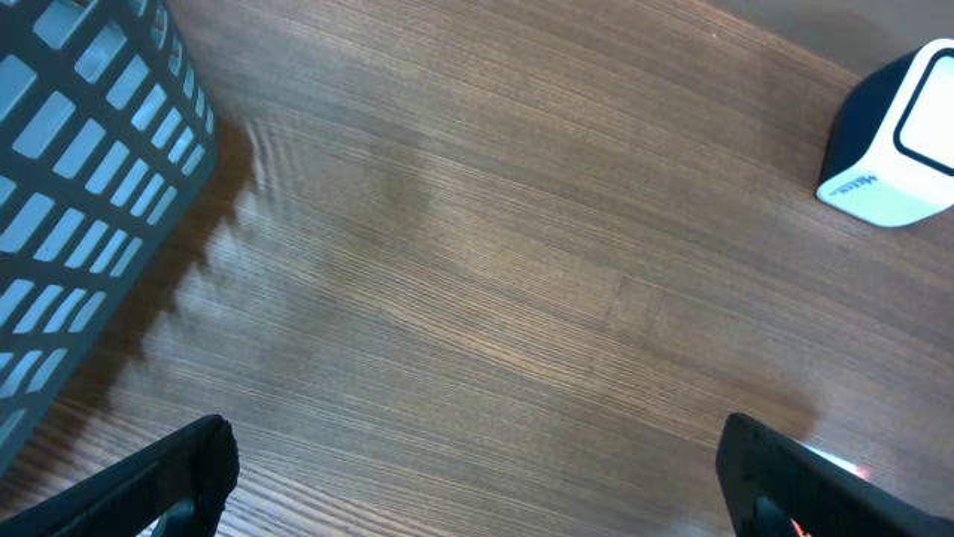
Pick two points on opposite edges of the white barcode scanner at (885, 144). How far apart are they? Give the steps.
Actual size ≈ 13.1 cm
Edge pixels: (885, 67), (885, 225)
Size in pixels = 225 − 67 = 158 px
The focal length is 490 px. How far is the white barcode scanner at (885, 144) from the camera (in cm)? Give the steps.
Distance = focal length × actual size / size in pixels = 490 × 13.1 / 158 = 40.6 cm
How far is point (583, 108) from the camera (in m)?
0.405
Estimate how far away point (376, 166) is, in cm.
36.8
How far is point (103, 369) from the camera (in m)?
0.314
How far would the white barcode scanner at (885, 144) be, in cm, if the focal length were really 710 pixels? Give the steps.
Distance = focal length × actual size / size in pixels = 710 × 13.1 / 158 = 58.9 cm
